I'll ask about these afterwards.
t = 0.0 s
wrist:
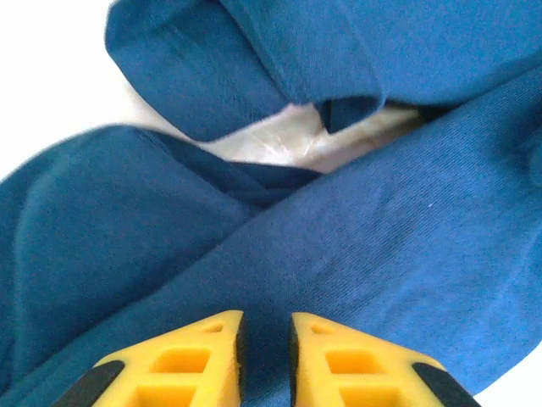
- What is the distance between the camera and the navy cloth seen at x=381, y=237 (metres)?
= 0.106
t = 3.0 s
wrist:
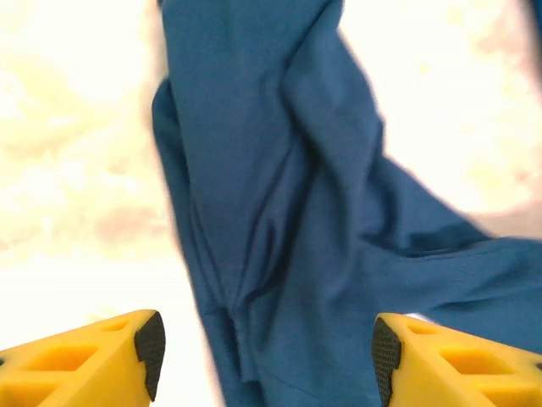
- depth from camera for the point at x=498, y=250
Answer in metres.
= 0.219
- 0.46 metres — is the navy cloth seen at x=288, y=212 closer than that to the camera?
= Yes.
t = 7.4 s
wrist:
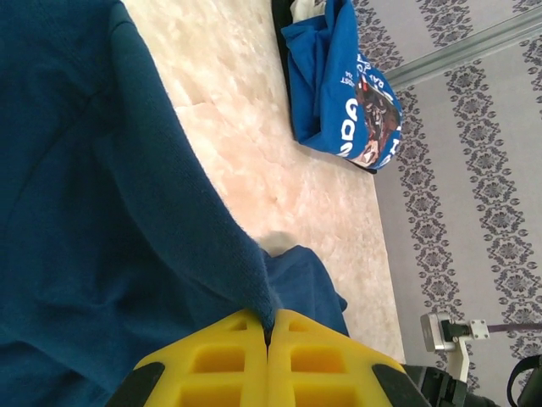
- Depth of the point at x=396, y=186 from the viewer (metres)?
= 0.757
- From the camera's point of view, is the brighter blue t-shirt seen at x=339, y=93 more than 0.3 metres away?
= Yes.
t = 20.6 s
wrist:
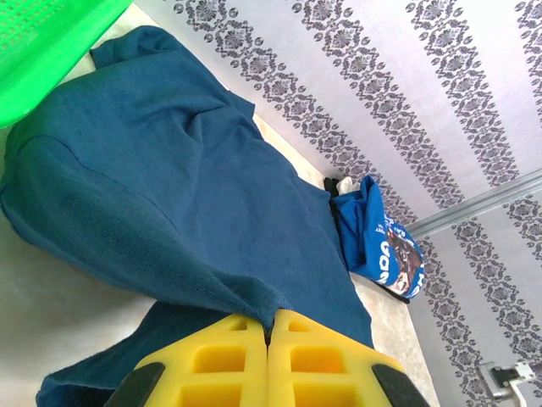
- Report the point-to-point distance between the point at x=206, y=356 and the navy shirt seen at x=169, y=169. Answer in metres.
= 0.293
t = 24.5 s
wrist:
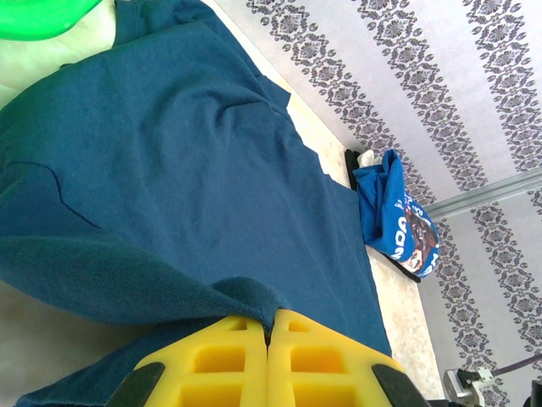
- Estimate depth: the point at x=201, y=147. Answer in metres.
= 0.342
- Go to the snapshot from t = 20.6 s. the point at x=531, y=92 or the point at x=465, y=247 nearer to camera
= point at x=531, y=92
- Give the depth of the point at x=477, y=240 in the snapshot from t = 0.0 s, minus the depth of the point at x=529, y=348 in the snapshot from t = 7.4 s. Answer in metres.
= -0.469
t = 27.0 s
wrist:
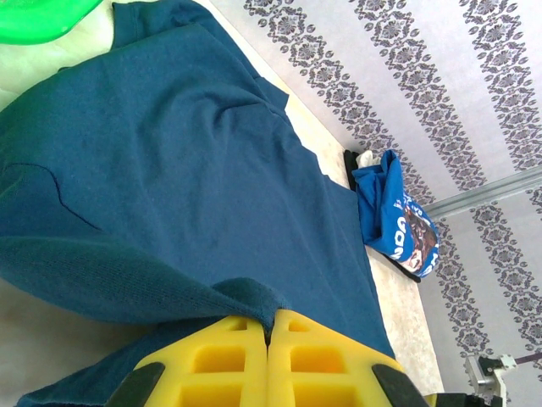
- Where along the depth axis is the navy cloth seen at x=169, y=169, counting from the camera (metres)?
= 0.300
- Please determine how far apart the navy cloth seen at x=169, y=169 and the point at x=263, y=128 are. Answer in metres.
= 0.181
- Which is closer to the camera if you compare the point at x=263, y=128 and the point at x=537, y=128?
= point at x=263, y=128
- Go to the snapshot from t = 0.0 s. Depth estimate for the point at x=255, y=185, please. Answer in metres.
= 0.130
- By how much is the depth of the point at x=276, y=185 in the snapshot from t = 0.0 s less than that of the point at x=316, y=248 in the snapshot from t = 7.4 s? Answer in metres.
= 0.313
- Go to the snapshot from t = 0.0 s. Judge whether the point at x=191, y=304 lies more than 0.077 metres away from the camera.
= Yes.
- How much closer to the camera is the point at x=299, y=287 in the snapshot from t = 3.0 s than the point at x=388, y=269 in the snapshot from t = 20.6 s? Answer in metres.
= 0.483
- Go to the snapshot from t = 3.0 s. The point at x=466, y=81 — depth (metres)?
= 0.302
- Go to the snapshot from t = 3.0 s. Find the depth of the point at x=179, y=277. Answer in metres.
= 0.183
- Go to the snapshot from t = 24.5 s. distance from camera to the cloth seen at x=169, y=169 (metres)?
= 0.298
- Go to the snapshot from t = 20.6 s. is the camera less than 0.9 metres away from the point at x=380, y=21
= Yes.
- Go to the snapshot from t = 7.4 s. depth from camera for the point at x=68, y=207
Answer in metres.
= 0.187
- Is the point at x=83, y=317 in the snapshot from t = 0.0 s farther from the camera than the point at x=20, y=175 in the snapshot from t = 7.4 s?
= No.
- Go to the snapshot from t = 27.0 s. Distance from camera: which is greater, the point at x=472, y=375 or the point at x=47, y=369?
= point at x=472, y=375
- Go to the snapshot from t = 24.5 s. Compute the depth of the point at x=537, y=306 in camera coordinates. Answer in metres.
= 0.736
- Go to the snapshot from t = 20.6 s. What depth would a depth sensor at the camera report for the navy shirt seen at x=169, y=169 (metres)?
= 0.344
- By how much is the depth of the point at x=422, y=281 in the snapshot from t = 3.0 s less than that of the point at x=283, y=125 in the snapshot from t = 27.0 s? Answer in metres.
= 0.272
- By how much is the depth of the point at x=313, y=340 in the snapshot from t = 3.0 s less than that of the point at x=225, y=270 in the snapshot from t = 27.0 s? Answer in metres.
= 0.145
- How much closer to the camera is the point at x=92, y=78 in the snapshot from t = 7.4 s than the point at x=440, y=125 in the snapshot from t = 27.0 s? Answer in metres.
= 0.528
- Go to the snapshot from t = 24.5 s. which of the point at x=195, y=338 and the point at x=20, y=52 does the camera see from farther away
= point at x=20, y=52
